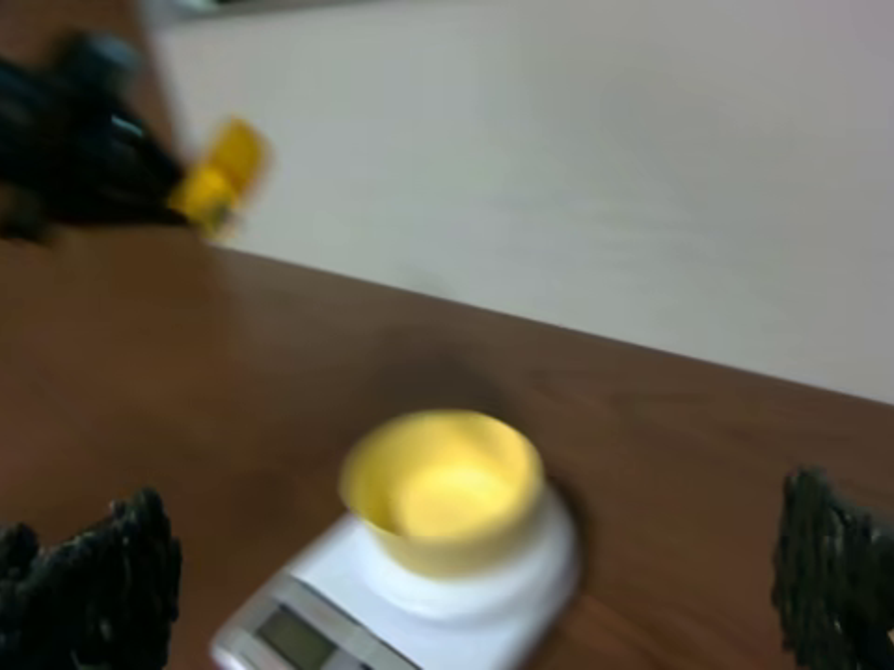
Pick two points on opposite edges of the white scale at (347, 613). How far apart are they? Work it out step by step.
Physical size ≈ 22.7 cm
Opposite edges: (234, 616), (576, 574)
Size in pixels = √((576 − 234)² + (616 − 574)²) = 345 px
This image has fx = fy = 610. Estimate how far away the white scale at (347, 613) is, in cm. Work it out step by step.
Distance = focal length × physical size / size in pixels = 610 × 22.7 / 345 = 40.1 cm
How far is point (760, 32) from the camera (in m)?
0.479
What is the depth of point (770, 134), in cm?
50.6
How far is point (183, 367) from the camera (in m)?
0.710
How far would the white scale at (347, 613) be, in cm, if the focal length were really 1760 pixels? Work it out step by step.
Distance = focal length × physical size / size in pixels = 1760 × 22.7 / 345 = 115.8 cm
